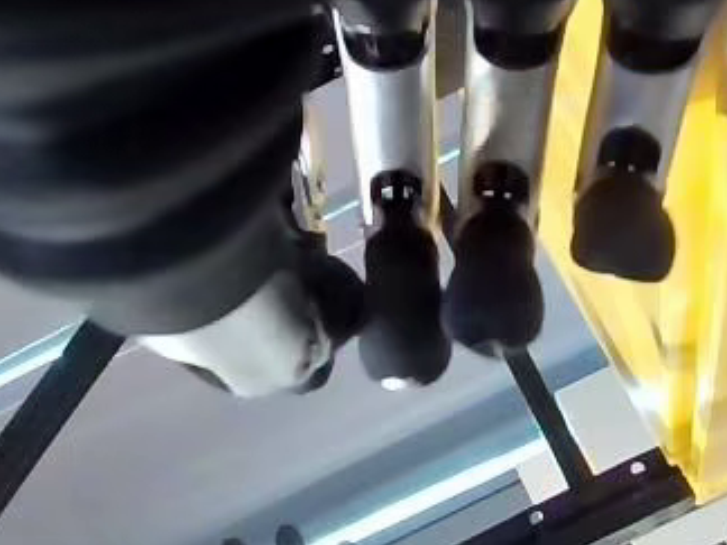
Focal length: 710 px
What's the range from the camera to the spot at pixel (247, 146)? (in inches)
It's 2.8 in away.
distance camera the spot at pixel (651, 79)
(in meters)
0.100 m.
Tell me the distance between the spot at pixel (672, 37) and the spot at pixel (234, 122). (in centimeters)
~6.1 cm
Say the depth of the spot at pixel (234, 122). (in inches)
The depth is 2.7 in.
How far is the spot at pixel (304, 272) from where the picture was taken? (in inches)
That's 3.8 in.
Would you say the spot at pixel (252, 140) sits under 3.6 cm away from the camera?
No.
